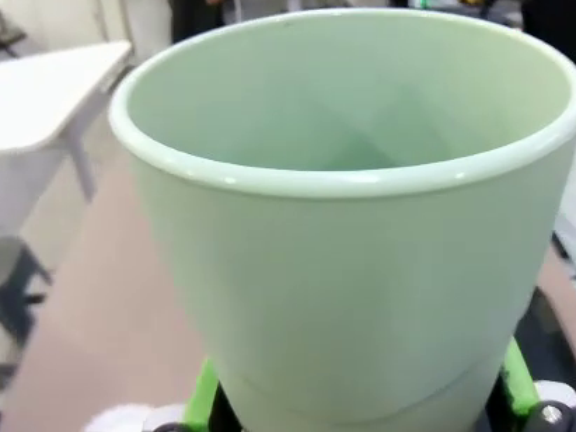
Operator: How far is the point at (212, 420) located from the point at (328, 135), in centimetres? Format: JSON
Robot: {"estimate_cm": 7.3}
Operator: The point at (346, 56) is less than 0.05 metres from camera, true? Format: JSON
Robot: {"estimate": false}
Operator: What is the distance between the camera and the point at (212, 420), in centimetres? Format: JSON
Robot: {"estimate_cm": 10.7}
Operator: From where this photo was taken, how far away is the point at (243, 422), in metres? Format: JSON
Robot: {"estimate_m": 0.108}
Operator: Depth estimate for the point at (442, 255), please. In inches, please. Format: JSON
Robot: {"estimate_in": 2.4}
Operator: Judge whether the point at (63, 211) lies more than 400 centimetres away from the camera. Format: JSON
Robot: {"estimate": false}
